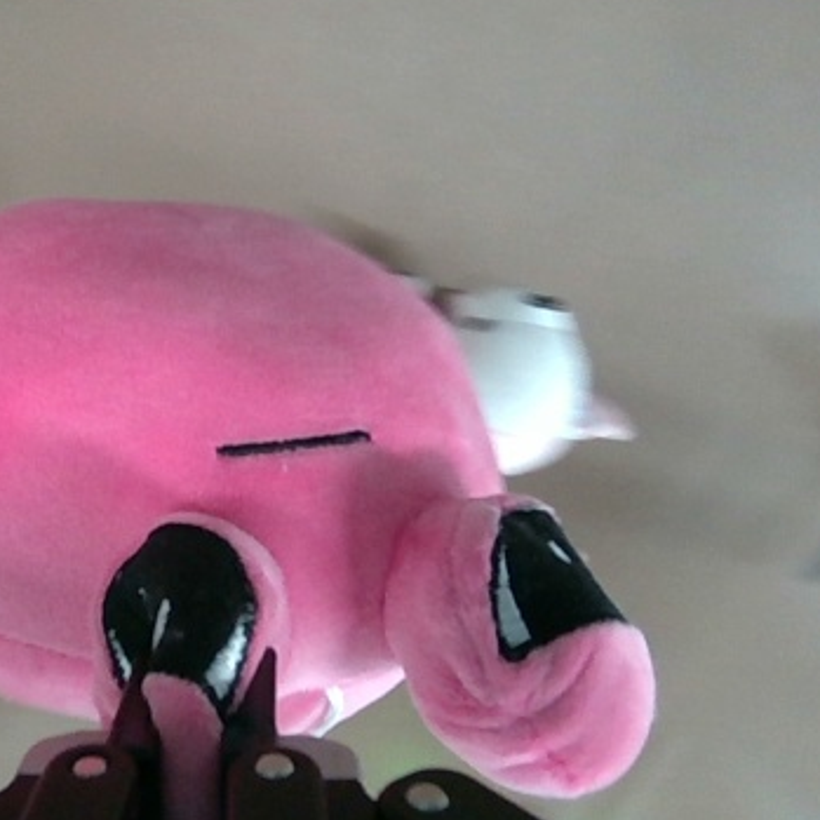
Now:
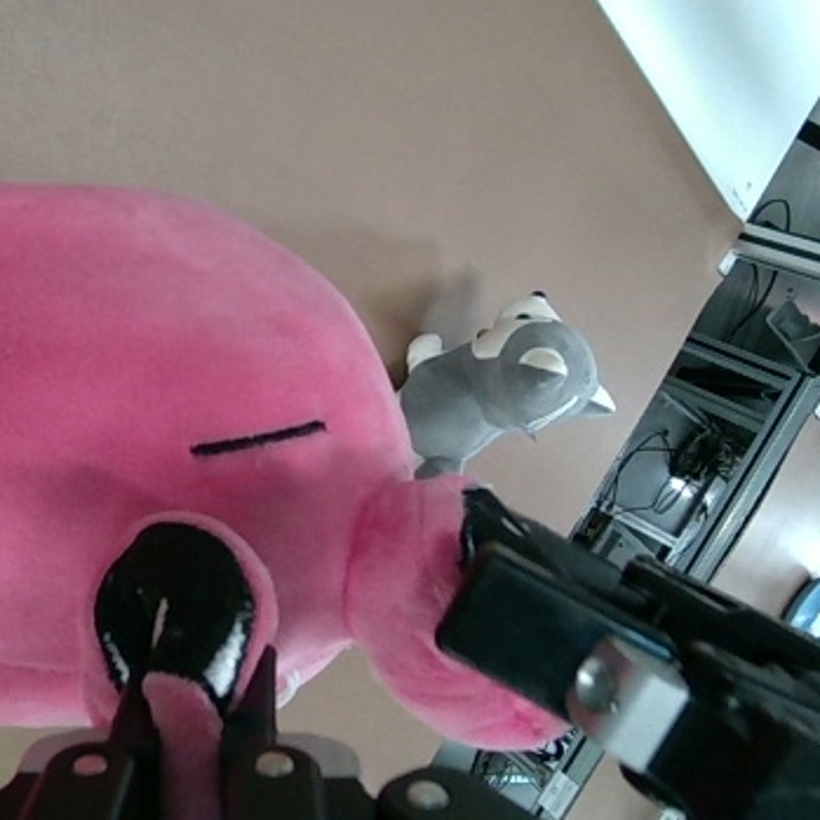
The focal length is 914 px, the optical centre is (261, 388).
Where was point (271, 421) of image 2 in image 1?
moved
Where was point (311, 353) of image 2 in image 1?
moved
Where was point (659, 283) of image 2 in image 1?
out of view
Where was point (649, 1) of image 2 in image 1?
out of view
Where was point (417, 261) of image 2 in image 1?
out of view
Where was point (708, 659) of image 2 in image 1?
out of view
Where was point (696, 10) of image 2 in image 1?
out of view
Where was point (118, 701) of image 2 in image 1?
on the gripper
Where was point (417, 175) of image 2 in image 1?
out of view
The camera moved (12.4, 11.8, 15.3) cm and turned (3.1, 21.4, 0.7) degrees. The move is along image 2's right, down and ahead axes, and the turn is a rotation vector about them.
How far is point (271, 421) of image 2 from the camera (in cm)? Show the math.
Match in image 1: it moved, so can't triangulate
Depth ≈ 18.6 cm
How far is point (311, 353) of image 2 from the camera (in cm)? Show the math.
Match in image 1: it moved, so can't triangulate
Depth ≈ 19.4 cm
